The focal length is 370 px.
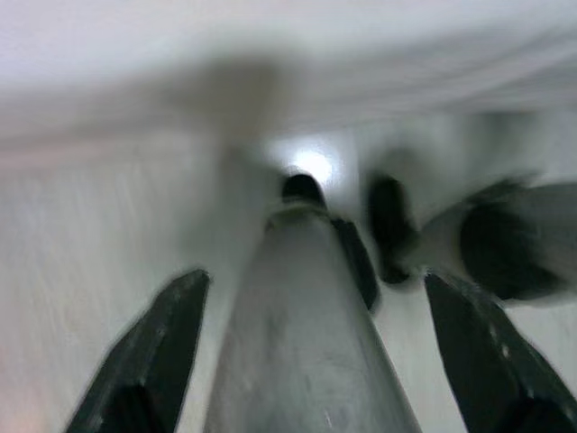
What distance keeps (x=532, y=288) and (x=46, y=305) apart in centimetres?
68.7

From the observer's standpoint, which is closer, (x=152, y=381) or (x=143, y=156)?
(x=152, y=381)

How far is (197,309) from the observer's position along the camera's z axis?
102 millimetres

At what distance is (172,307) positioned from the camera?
86mm

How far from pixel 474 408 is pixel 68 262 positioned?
66.3cm

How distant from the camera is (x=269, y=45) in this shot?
0.166m

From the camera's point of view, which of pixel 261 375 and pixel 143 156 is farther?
pixel 143 156

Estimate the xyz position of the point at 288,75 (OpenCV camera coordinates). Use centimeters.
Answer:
(-0.1, -7.9, 20.3)

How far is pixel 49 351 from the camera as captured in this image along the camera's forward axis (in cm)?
62.5

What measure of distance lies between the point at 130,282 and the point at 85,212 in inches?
5.39

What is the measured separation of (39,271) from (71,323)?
10.3cm

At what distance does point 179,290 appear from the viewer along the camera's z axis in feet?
0.303

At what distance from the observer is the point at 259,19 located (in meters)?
0.150

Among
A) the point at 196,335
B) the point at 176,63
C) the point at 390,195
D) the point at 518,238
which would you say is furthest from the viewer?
the point at 390,195

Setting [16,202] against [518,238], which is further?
[16,202]

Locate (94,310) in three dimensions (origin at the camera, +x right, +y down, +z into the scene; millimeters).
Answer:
(-329, 159, 616)

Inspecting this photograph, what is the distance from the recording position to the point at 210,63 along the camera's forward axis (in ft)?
0.582

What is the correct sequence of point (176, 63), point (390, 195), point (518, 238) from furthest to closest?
point (390, 195) > point (518, 238) > point (176, 63)

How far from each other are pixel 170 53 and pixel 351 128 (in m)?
0.456

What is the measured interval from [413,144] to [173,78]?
1.604ft

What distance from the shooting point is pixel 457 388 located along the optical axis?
0.090 metres

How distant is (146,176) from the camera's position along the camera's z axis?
59.2cm

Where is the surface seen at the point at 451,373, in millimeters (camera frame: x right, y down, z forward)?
(42, 41, 94)
